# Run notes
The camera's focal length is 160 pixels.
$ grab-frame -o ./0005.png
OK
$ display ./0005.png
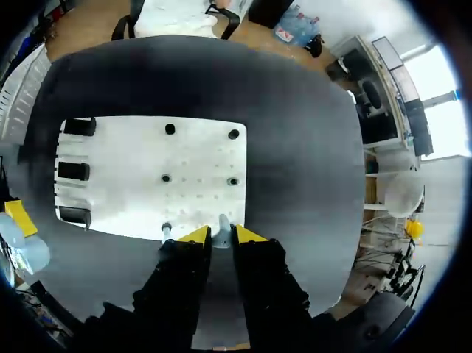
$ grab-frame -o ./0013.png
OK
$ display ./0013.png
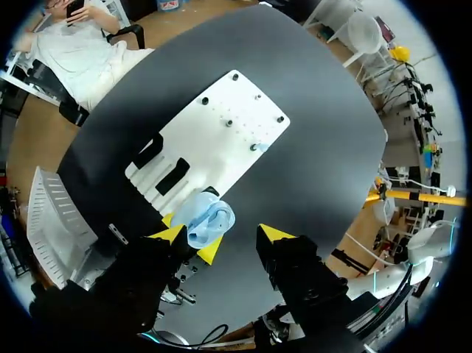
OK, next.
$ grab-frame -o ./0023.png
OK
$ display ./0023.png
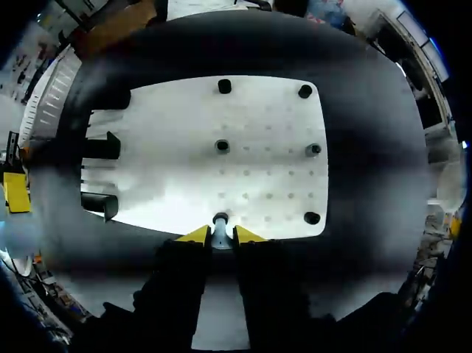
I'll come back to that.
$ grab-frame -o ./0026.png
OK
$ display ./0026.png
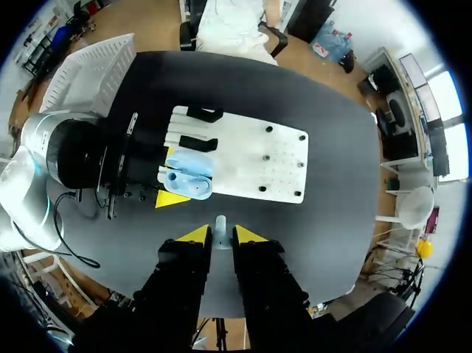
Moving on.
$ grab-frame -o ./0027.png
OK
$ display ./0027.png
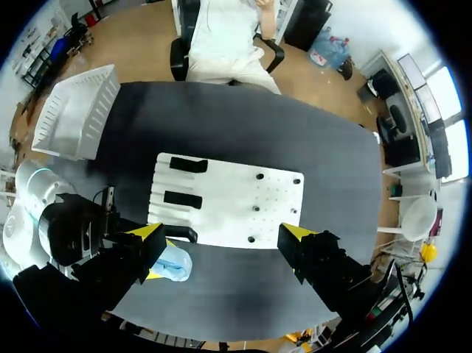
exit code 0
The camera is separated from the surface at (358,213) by 31 cm.
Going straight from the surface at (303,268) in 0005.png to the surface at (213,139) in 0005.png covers 28 cm.
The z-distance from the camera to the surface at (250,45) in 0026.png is 58 cm.
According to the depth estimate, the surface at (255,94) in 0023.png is 14 cm from the camera.
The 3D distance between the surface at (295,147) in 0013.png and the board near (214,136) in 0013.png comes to 16 cm.
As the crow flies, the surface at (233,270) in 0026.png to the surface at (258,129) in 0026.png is 30 cm.
